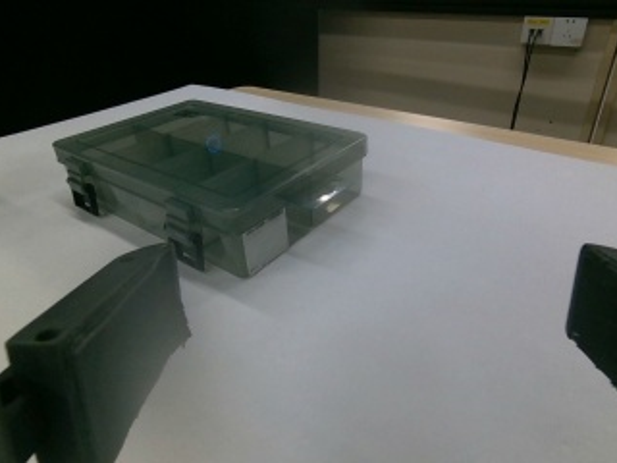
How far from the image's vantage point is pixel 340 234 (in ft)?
0.901

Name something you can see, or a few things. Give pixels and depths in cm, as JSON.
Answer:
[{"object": "white wall socket", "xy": [552, 29], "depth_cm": 118.8}]

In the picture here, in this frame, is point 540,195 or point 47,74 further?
point 47,74

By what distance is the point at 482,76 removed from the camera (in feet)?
4.530

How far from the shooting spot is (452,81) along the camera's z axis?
1.450 meters

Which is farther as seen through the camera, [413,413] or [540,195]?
[540,195]

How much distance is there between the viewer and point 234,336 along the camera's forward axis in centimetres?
20.6

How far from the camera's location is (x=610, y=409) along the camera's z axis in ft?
0.508

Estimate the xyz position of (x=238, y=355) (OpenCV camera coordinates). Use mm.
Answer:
(-32, 57, 195)

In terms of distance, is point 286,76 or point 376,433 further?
point 286,76

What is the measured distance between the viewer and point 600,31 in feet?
3.748

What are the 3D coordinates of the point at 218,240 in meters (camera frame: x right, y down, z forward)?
(-0.049, 0.005, 0.234)

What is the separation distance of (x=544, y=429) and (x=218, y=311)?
0.156 metres

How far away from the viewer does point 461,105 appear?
1471 mm

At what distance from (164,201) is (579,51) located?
55.24 inches

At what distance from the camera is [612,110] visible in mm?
1220

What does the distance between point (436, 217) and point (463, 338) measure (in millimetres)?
111
